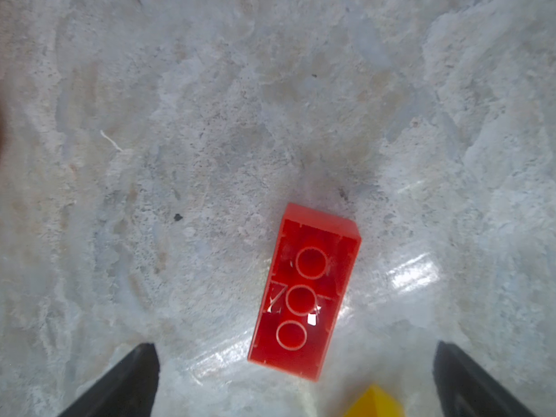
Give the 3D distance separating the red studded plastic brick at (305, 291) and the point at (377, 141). approx 2.7 in
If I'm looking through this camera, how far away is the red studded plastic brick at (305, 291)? 5.1 in from the camera.
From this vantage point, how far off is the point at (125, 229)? 6.1 in from the camera.
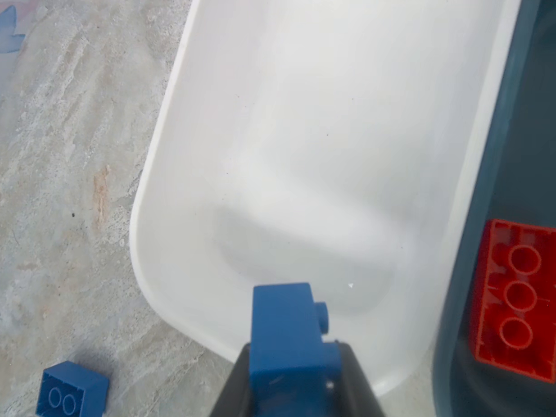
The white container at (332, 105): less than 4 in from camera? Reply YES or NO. NO
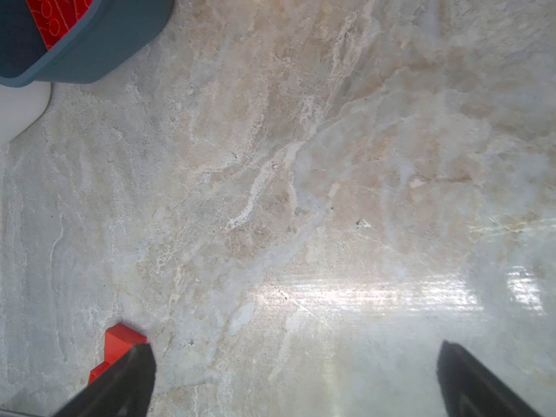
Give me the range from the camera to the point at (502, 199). About 6.6 in from the camera.
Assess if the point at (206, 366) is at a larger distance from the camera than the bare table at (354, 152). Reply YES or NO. YES
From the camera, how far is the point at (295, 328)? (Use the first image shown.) The point at (295, 328) sits about 5.2 in away.
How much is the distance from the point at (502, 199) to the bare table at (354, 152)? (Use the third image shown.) ~3.6 in
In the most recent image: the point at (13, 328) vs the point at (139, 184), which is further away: The point at (13, 328) lies farther out.
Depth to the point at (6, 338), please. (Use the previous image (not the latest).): It's 12.5 in away.
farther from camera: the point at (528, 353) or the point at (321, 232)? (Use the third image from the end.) The point at (528, 353) is further.
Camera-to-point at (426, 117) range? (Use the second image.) 6.9 in.
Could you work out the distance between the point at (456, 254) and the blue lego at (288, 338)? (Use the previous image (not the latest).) I'd say 2.9 in.
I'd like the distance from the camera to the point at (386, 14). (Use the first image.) 4.5 in.
